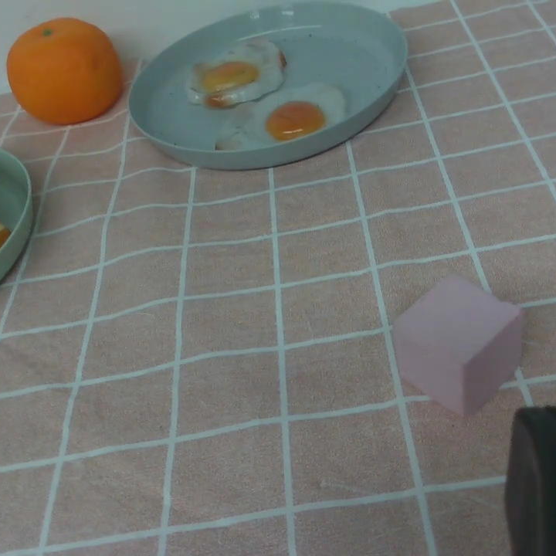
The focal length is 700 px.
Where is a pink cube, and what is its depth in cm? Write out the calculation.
Position in the image: (459, 343)
Edges: (405, 310), (513, 375)
Apparent span = sqrt((513 - 405)**2 + (375 - 310)**2) = 126 px
Physical span ~ 4.9 cm
Depth = focal length * physical span / apparent span = 700 * 4.9 / 126 = 27.2 cm
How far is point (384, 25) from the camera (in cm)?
47.4
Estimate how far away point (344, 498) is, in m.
0.26
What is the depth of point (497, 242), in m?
0.33
